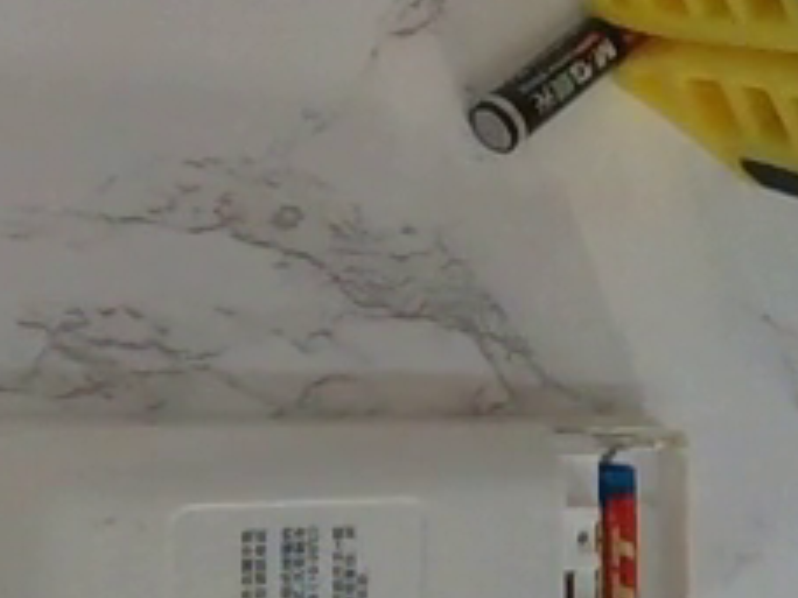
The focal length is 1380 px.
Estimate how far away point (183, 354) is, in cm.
21.1
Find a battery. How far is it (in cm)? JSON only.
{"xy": [544, 89], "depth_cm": 23.7}
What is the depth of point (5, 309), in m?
0.199
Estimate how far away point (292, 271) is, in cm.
22.0
